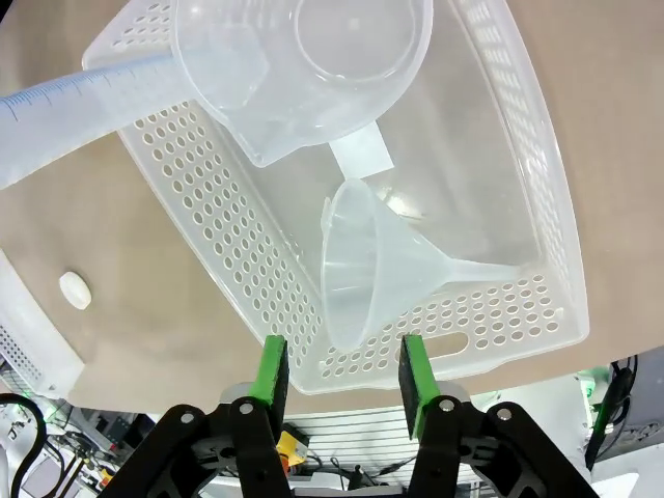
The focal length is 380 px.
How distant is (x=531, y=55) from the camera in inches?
7.40

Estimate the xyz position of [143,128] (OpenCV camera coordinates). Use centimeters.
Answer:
(-11.7, -7.8, 20.4)

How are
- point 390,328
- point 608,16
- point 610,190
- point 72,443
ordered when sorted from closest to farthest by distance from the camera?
point 608,16
point 610,190
point 390,328
point 72,443

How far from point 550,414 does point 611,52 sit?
43.8cm

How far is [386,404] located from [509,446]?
31.8 cm

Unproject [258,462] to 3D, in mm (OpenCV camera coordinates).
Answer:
(-19, 53, 85)

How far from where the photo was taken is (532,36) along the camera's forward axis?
18.1cm

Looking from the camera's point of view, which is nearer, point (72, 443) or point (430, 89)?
point (430, 89)

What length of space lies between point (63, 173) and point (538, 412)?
64.8cm

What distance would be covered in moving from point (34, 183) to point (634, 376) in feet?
2.94

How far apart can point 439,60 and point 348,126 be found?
0.239 feet

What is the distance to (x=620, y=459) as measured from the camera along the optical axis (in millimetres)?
1173

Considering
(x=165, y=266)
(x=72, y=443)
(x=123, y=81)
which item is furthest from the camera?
(x=72, y=443)

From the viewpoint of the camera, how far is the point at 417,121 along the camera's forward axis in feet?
0.76

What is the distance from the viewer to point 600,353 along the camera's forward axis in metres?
0.29

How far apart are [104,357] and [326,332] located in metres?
0.42

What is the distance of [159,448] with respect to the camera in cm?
8.7

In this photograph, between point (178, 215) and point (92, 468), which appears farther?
point (92, 468)

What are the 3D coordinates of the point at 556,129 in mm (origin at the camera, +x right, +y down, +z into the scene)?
(146, -82, 208)

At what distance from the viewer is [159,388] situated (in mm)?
505

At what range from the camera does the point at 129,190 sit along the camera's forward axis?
314 mm

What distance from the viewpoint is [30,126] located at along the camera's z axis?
9.6 centimetres

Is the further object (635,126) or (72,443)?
(72,443)
